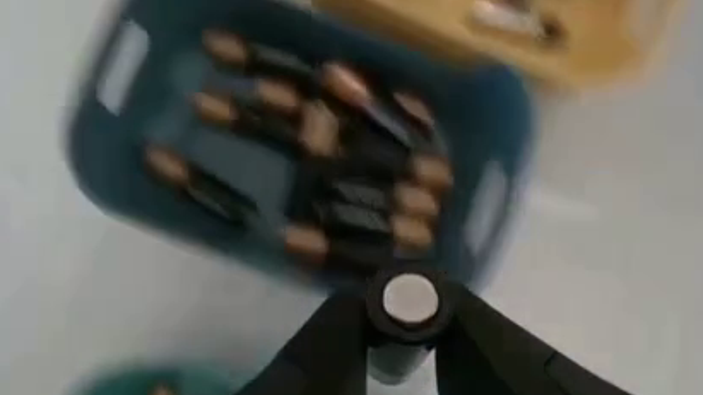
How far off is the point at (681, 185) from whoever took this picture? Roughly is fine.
27 cm
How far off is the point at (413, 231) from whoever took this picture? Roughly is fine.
24 cm
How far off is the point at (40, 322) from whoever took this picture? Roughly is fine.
24 cm
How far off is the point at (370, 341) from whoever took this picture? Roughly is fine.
9 cm
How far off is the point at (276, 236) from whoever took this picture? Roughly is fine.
24 cm
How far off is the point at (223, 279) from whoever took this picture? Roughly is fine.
25 cm
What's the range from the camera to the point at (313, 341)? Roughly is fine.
8 cm
